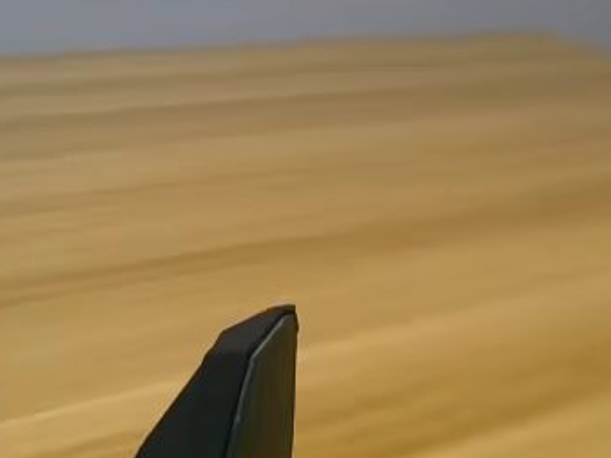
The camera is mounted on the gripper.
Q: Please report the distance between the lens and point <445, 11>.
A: 39.8 in
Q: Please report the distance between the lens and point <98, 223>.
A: 18.7 in
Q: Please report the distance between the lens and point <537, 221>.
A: 19.5 in
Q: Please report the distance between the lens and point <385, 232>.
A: 18.6 in
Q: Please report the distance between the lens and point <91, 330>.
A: 14.5 in
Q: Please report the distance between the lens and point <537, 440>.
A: 11.6 in
